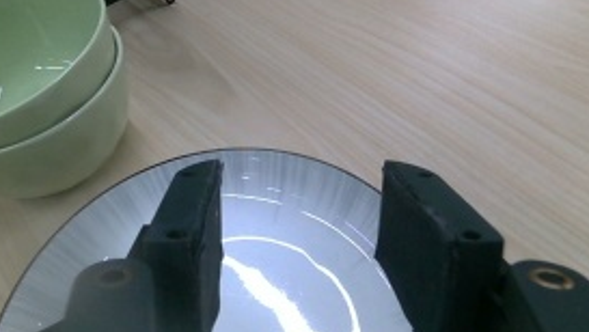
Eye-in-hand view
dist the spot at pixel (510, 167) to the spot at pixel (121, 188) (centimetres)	20
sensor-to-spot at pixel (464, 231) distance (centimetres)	8
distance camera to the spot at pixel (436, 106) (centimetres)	30
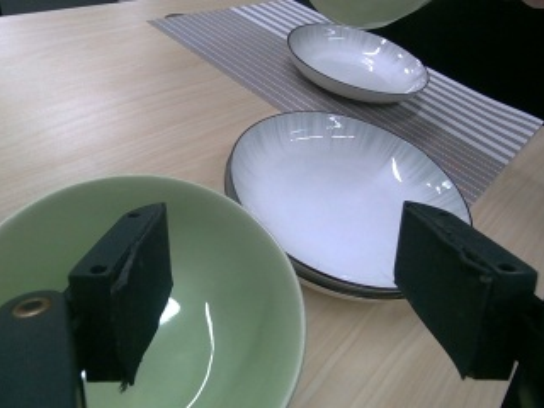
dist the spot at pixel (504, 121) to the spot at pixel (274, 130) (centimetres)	35
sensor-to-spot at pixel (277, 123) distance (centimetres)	31
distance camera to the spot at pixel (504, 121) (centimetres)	49
